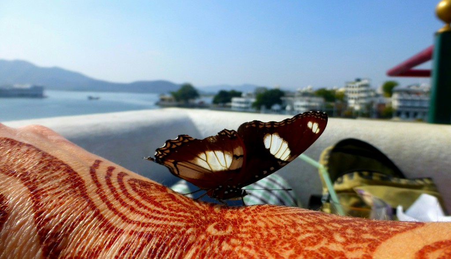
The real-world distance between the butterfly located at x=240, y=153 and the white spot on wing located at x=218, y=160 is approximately 0.009 m.
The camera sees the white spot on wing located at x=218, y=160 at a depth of 0.109 m.
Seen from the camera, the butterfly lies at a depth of 0.103 m.
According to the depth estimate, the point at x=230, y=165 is 0.107 m from the camera.
